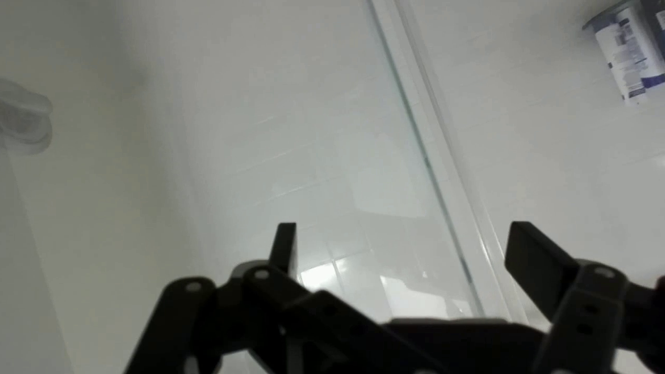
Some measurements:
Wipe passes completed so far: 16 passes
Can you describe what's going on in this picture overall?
Black gripper fingers reach in from the bottom of the frame over a glossy white surface that shows reflections of bright light. A clear, greenish edge like that of a glass panel runs diagonally across the middle. A container with a white and blue label sits in the upper right corner, and a pale rounded object is at the left edge.
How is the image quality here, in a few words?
Soft, hazy and slightly blurry
What's the camera's distance to the point at pixel (312,197)?
108.4 cm
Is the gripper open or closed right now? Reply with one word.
Open
At what distance from the camera does point (199,94) appear?
114.1 cm
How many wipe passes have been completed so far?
So far, 16 passes have been completed.
Which is nearer in depth, point (603,162) or point (96,67)?
point (603,162)
